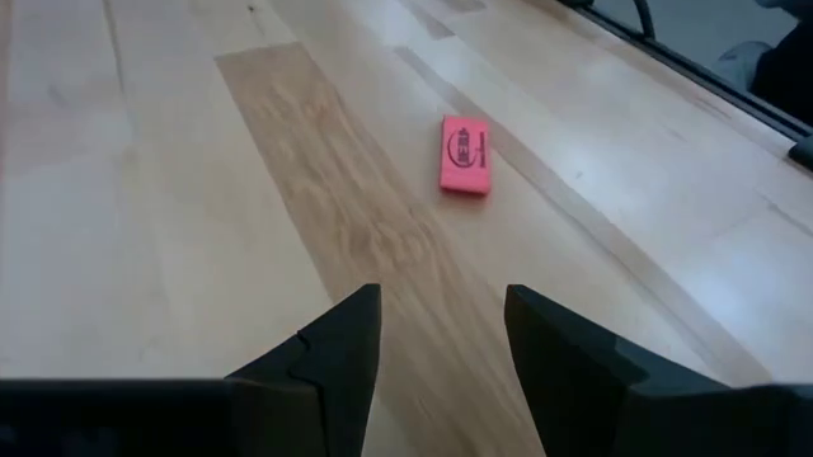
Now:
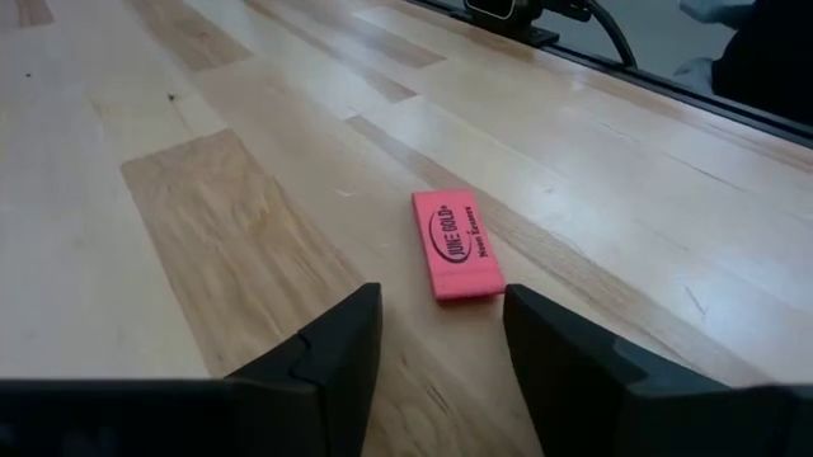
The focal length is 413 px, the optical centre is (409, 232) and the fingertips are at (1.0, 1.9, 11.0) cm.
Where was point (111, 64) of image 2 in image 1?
out of view
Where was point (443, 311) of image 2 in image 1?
[446, 199]
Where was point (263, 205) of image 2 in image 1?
[323, 102]
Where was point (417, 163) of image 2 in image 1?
[449, 93]
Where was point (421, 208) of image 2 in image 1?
[446, 127]
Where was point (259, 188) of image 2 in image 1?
[321, 92]
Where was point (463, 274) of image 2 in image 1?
[464, 176]
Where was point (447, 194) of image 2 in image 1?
[469, 121]
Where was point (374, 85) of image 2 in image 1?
[419, 20]
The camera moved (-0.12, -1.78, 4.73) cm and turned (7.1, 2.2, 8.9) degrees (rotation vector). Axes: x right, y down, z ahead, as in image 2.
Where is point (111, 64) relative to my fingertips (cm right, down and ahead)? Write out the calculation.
Same point in image 1: out of view, so can't triangulate
Estimated depth: about 23.6 cm
Right of the camera: about -17.3 cm
Down from the camera: about -9.8 cm
Offset = (right, down, depth) - fingertips = (-17.3, -9.8, 23.6) - (1.0, 1.9, 11.0) = (-18.3, -11.7, 12.6) cm
If I closed now, would that point be between the fingertips? no
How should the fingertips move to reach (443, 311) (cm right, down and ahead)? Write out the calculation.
Same point in image 1: (446, 199)
Lens distortion: small
With the camera's turn undone = (446, 199) rotated by (-7.1, -2.2, -8.9) degrees = (428, 246)
Parallax in y = 246 - 311 = -65 px
Pixels from centre = 246 - 232 = 14 px
Depth = (focal length * move down - pixels from centre * move ahead) / parallax = (413 * (-1.78) - 14 * 4.73) / (-65) = (-735.14 - 66.22) / (-65) = -801.36 / (-65) = 12.3 cm
Right of the camera = (x - centre x) * depth / focal length = (443 - 409) * 12.3 / 413 = 1.0 cm
Down from the camera = (y - centre y) * depth / focal length = (311 - 232) * 12.3 / 413 = 2.4 cm
Offset = (right, down, depth) - fingertips = (1.0, 2.4, 12.3) - (1.0, 1.9, 11.0) = (0.0, 0.5, 1.3) cm
If I closed now, would that point be between the fingertips? maybe
